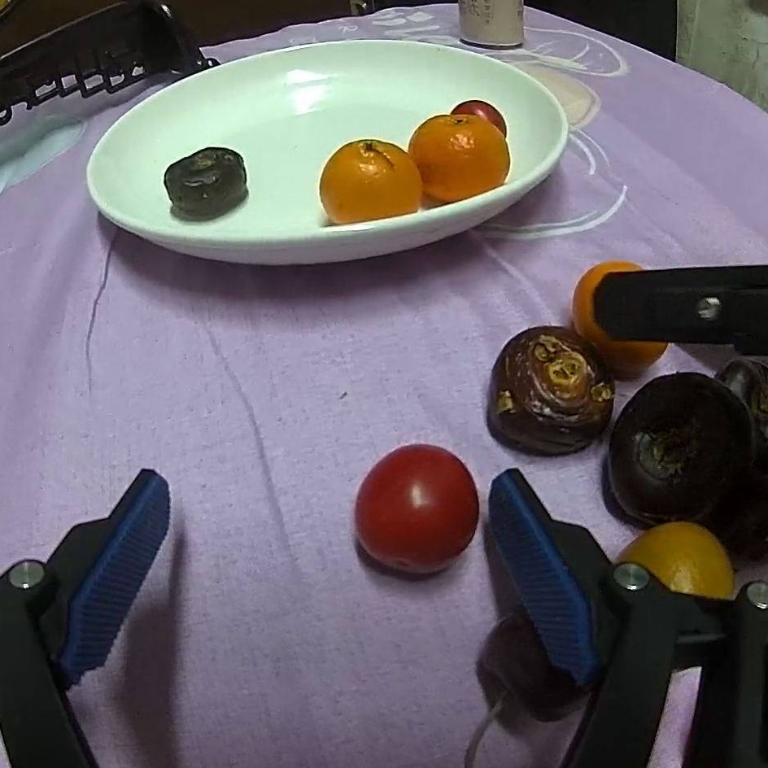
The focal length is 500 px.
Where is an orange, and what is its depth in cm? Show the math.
Location: (369, 179)
Opposite edges: (320, 188), (418, 170)
Size in the image = √((418 - 320)² + (188 - 170)²) = 100 px
True size ≈ 3.9 cm
Depth = focal length · true size / size in the image = 500 · 3.9 / 100 = 19.5 cm
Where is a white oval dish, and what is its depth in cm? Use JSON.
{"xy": [288, 106], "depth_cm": 31.4}
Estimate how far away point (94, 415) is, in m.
0.164
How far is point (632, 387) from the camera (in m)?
0.144
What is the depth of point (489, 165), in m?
0.192
